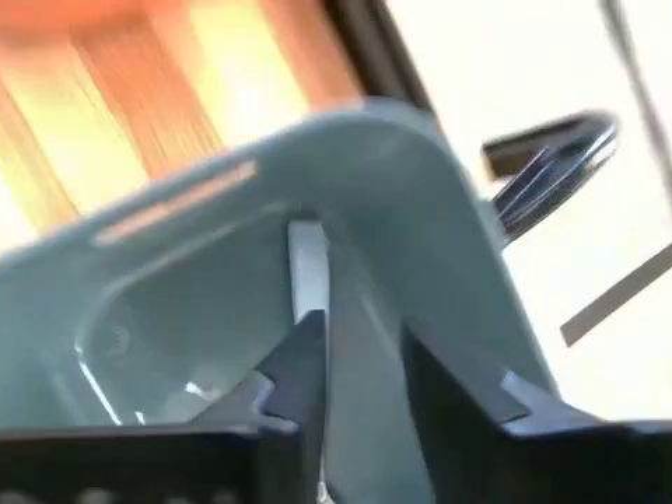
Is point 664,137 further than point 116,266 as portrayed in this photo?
Yes

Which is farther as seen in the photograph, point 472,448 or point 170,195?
point 170,195

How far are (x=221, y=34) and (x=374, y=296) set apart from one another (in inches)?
4.83

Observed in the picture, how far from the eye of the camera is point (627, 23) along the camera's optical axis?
1364 millimetres

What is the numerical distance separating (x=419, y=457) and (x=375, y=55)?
176 mm

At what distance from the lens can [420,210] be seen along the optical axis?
14.3 centimetres

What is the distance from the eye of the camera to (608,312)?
4.439ft

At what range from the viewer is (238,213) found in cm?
17.5

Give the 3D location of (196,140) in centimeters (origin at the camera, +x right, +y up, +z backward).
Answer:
(-5.4, 4.3, -17.6)

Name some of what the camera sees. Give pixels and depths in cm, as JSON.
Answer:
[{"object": "pale spoon handle", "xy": [307, 269], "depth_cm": 17.8}]

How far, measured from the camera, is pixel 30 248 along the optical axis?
91 mm

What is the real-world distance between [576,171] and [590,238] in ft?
4.278

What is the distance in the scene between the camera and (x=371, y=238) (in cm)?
17.8

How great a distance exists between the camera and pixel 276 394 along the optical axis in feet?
0.212

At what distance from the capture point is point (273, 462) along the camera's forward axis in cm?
3.9

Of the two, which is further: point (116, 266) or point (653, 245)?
point (653, 245)

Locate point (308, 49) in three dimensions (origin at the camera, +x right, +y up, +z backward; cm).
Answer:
(-1.1, 8.5, -19.0)

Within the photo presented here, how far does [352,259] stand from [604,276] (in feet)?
4.554
